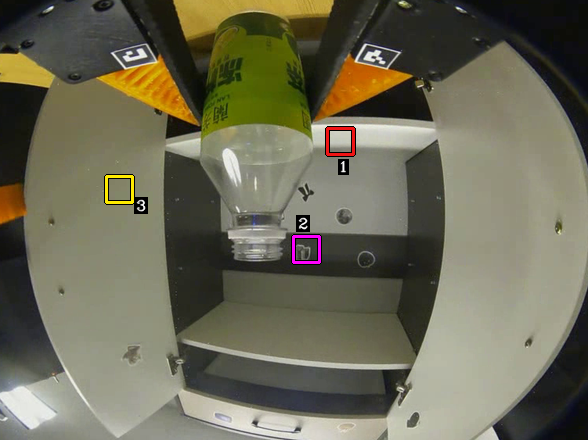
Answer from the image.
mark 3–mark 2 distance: 44.2 centimeters
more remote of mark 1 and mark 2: Mark 2
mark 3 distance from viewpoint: 29.0 centimeters
